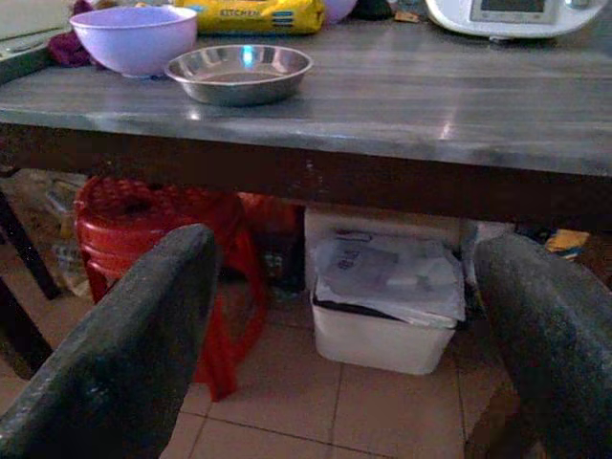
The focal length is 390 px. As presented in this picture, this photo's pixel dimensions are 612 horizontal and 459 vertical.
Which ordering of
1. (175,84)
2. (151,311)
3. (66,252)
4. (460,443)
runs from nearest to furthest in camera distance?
1. (151,311)
2. (175,84)
3. (460,443)
4. (66,252)

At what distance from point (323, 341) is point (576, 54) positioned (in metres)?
0.727

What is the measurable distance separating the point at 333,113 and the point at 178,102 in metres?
0.163

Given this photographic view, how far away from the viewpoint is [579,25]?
1.890ft

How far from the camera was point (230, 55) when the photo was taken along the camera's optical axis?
1.514 feet

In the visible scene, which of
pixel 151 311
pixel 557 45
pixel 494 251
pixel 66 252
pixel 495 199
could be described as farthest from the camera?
pixel 66 252

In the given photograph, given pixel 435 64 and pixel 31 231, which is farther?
pixel 31 231

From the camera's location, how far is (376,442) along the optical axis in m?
0.815

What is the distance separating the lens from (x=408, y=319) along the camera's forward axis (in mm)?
784

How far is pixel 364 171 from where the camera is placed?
0.371 meters

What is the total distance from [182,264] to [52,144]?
0.429 meters

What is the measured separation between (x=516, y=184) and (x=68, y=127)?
438mm

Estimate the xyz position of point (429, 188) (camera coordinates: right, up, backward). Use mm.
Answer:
(119, 35, -369)

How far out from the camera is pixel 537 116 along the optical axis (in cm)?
37.1

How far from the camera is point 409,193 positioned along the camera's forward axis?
38.2 cm

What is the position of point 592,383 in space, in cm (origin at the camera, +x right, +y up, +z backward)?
(4.6, -2.5, -6.1)

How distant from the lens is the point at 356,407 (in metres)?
0.871

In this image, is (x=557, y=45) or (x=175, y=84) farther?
(x=557, y=45)

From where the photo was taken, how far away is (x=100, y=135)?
0.391m

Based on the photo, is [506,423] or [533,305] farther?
[506,423]

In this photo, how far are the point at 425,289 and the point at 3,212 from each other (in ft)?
3.285

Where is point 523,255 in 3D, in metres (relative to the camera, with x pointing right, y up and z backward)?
(0.048, -0.007, -0.085)

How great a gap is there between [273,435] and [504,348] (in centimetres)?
86.4
